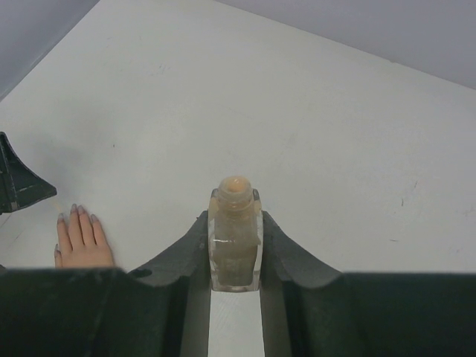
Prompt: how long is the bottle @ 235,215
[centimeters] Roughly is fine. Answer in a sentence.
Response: At its longest, the bottle @ 235,215 measures roughly 5 centimetres.

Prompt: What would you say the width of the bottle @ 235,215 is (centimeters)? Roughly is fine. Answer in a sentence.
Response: Width-wise, the bottle @ 235,215 comes in at 2 centimetres.

